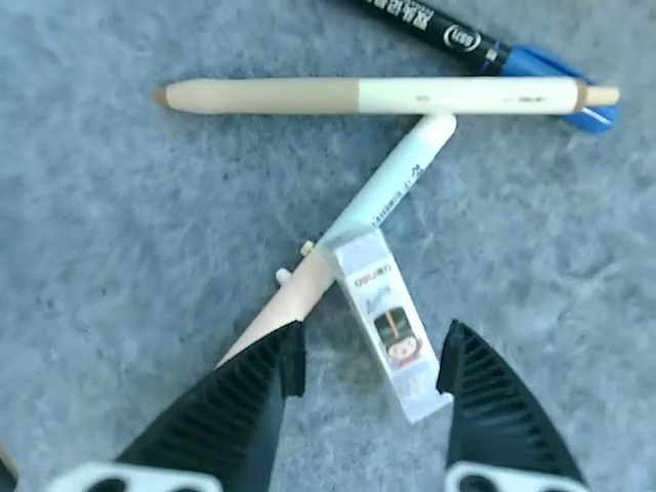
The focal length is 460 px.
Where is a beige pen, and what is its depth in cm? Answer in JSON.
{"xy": [369, 95], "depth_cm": 14.4}
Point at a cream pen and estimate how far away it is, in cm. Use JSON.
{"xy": [354, 220], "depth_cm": 14.7}
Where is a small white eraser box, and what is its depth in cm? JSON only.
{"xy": [395, 338], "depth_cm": 14.0}
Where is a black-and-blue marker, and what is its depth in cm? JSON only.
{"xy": [492, 41], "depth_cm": 14.8}
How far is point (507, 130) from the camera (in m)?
0.159
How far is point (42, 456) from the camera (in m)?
0.154
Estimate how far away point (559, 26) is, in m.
0.162
